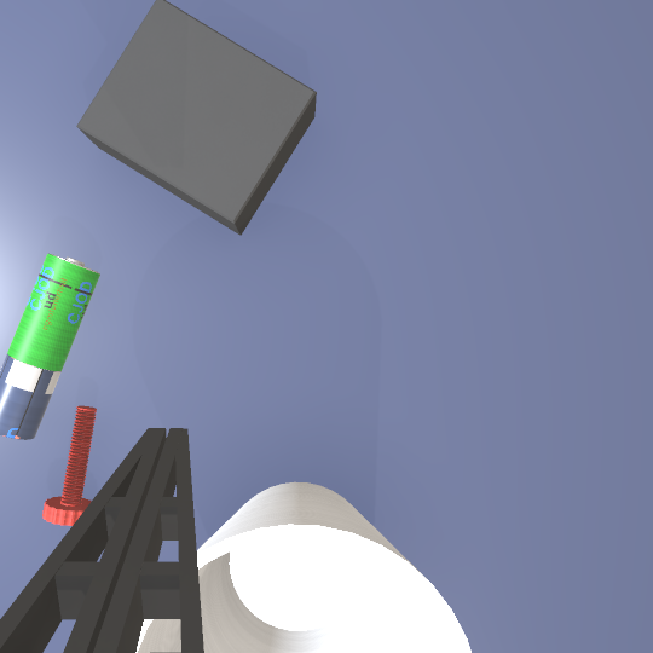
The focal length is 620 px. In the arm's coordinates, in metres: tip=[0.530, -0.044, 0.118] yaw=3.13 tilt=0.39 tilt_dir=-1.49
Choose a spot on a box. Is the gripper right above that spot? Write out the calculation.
Box: at (200, 115)
Spot straight below the gripper: (227, 395)
Gap right in the image ≈ -0.007 m
Gap up in the image ≈ 0.105 m
Image right, in the arm's axes = (cos(yaw), sin(yaw)) = (cos(3.13), sin(3.13)) = (-1.000, 0.012)
Image up, in the arm's axes = (-sin(yaw), cos(yaw)) = (-0.012, -1.000)
Move = gap right · image right + gap up · image up = -0.007 · (-1.000, 0.012) + 0.105 · (-0.012, -1.000) = (0.006, -0.105) m
Goal = tip + move = (0.530, -0.044) + (0.006, -0.105) = (0.536, -0.149) m
Distance to move = √(0.006² + (-0.105)²) = 0.105 m
Lined up (within 0.02 m)? 0.105 ≥ 0.02, so no
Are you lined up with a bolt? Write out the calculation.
Bolt: at (76, 473)
Spot straight below the gripper: (227, 395)
Gap right in the image ≈ -0.057 m
Gap up in the image ≈ -0.029 m
Image right, in the arm's axes = (cos(yaw), sin(yaw)) = (cos(3.13), sin(3.13)) = (-1.000, 0.012)
Image up, in the arm's axes = (-sin(yaw), cos(yaw)) = (-0.012, -1.000)
Move = gap right · image right + gap up · image up = -0.057 · (-1.000, 0.012) + (-0.029) · (-0.012, -1.000) = (0.057, 0.028) m
Goal = tip + move = (0.530, -0.044) + (0.057, 0.028) = (0.587, -0.016) m
Distance to move = √(0.057² + 0.028²) = 0.064 m
Lined up (within 0.02 m)? 0.064 ≥ 0.02, so no
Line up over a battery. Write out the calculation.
Battery: at (39, 348)
Spot straight below the gripper: (227, 395)
Gap right in the image ≈ -0.068 m
Gap up in the image ≈ 0.019 m
Image right, in the arm's axes = (cos(yaw), sin(yaw)) = (cos(3.13), sin(3.13)) = (-1.000, 0.012)
Image up, in the arm's axes = (-sin(yaw), cos(yaw)) = (-0.012, -1.000)
Move = gap right · image right + gap up · image up = -0.068 · (-1.000, 0.012) + 0.019 · (-0.012, -1.000) = (0.068, -0.020) m
Goal = tip + move = (0.530, -0.044) + (0.068, -0.020) = (0.598, -0.064) m
Distance to move = √(0.068² + (-0.020)²) = 0.071 m
Lined up already (within 0.02 m)? 0.071 ≥ 0.02, so no
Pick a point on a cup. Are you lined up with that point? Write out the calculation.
Cup: at (310, 584)
Spot straight below the gripper: (227, 395)
Gap right in the image ≈ 0.034 m
Gap up in the image ≈ -0.074 m
Image right, in the arm's axes = (cos(yaw), sin(yaw)) = (cos(3.13), sin(3.13)) = (-1.000, 0.012)
Image up, in the arm's axes = (-sin(yaw), cos(yaw)) = (-0.012, -1.000)
Move = gap right · image right + gap up · image up = 0.034 · (-1.000, 0.012) + (-0.074) · (-0.012, -1.000) = (-0.033, 0.074) m
Goal = tip + move = (0.530, -0.044) + (-0.033, 0.074) = (0.497, 0.030) m
Distance to move = √((-0.033)² + 0.074²) = 0.081 m
Lined up (within 0.02 m)? 0.081 ≥ 0.02, so no
